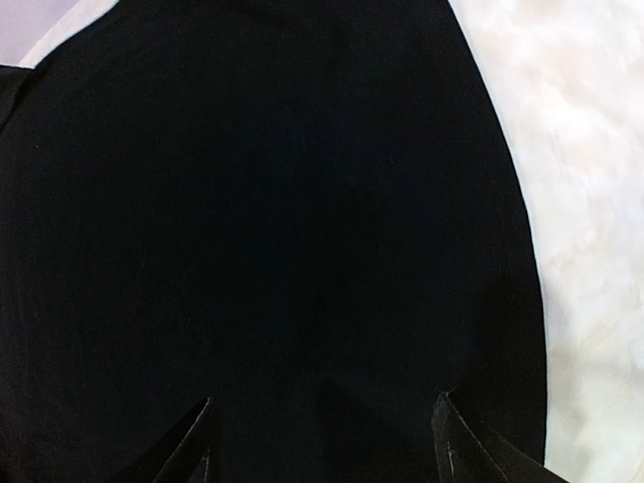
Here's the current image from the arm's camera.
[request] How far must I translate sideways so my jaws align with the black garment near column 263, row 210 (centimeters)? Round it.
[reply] Roughly 3cm to the left.
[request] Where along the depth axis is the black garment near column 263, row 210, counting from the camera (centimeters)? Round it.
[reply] 17cm, roughly.
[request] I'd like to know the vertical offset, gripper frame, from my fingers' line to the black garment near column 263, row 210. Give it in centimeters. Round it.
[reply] The black garment near column 263, row 210 is 3cm up.
